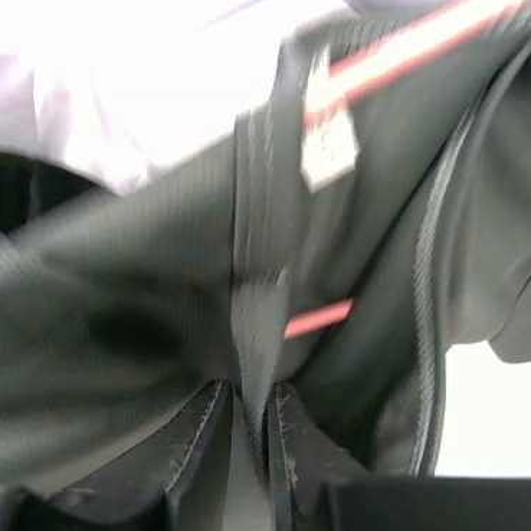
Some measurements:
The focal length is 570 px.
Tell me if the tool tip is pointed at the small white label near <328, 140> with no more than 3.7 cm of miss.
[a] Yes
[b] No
[b] No
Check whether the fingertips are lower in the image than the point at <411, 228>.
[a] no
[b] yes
[b] yes
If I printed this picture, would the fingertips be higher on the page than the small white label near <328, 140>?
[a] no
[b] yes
[a] no
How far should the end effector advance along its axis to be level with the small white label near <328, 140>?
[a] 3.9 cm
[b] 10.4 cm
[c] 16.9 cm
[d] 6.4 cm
[a] 3.9 cm
